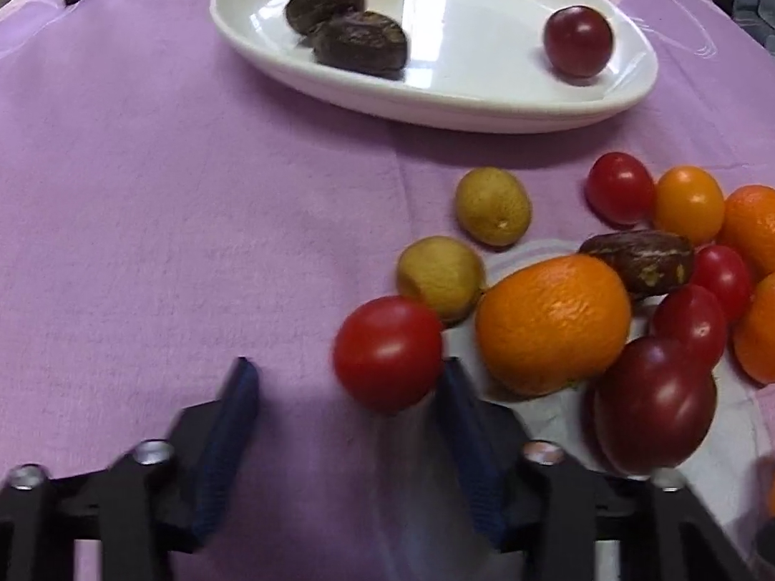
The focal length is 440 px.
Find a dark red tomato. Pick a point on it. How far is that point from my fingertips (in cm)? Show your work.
Where the fingertips would meet: at (345, 375), depth ≈ 13.1 cm
Dark red tomato: at (386, 350), depth ≈ 10.4 cm
Ahead = object depth − fingertip depth = 10.4 − 13.1 = -2.7 cm
Right of the fingertips ≈ 1.0 cm
Down from the fingertips ≈ -1.3 cm
Distance = √(ahead² + right² + down²) = √((-2.7)² + 1.0² + (-1.3)²) = 3.2 cm
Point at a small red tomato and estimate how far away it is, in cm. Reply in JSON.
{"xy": [621, 188], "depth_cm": 14.4}
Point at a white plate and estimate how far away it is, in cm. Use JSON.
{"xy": [474, 7], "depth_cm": 25.4}
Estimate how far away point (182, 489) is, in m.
0.070
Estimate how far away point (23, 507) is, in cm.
5.5
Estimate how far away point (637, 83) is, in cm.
16.8
